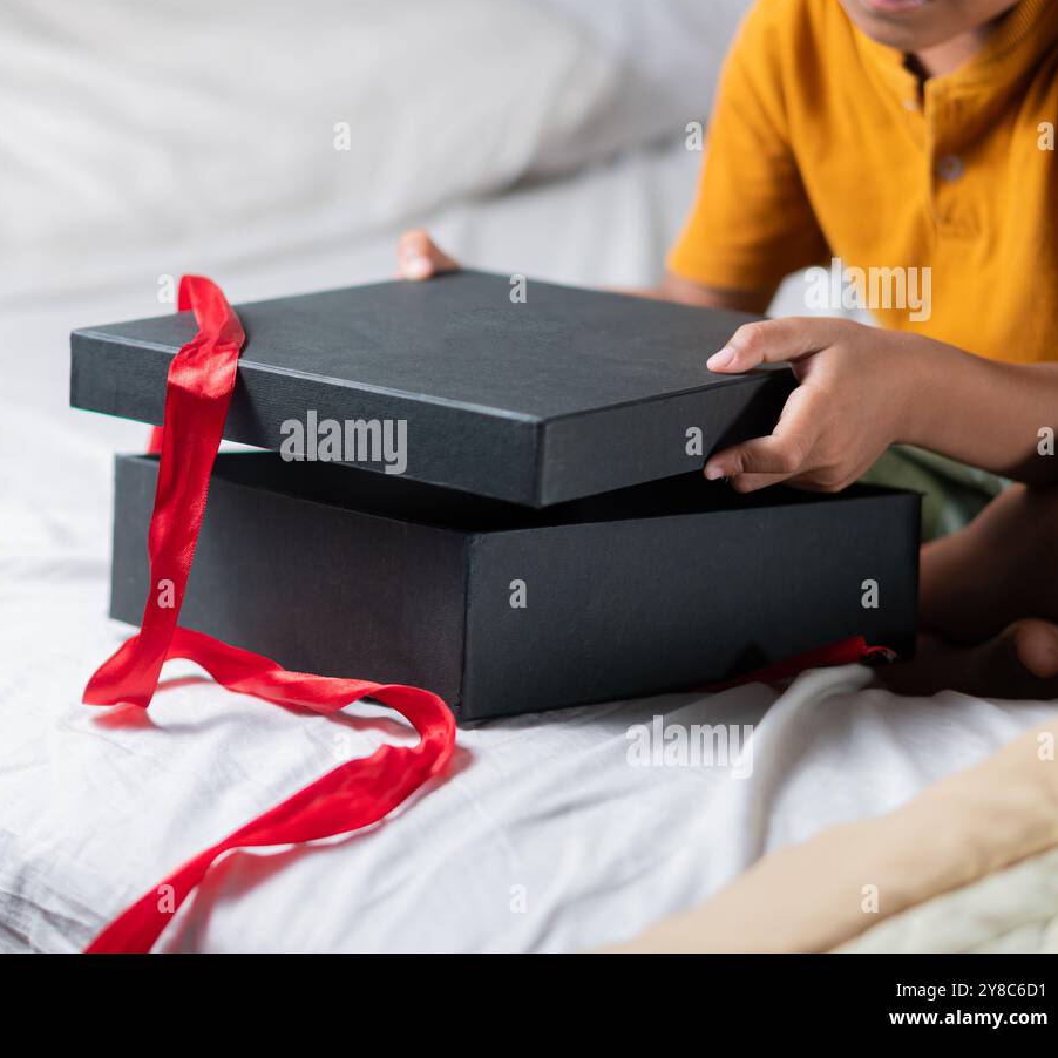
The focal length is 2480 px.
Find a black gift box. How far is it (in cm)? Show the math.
Pixel: (526, 581)
Opposite edges: (116, 569), (909, 592)
Size in pixels = √((909 − 116)² + (592 − 569)²) = 793 px
True size ≈ 37.2 cm
Distance = focal length × true size / size in pixels = 2480 × 37.2 / 793 = 116.3 cm
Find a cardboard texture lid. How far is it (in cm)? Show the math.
Pixel: (461, 381)
Opposite edges: (78, 363), (785, 393)
Size in pixels = √((785 − 78)² + (393 − 363)²) = 708 px
True size ≈ 31.9 cm
Distance = focal length × true size / size in pixels = 2480 × 31.9 / 708 = 111.7 cm
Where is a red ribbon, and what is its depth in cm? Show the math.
Pixel: (253, 672)
Opposite edges: (181, 282), (358, 825)
Size in pixels = √((358 − 181)² + (825 − 282)²) = 571 px
True size ≈ 26.2 cm
Distance = focal length × true size / size in pixels = 2480 × 26.2 / 571 = 113.8 cm
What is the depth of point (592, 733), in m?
1.123
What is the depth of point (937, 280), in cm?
146.9
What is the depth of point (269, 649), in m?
1.193
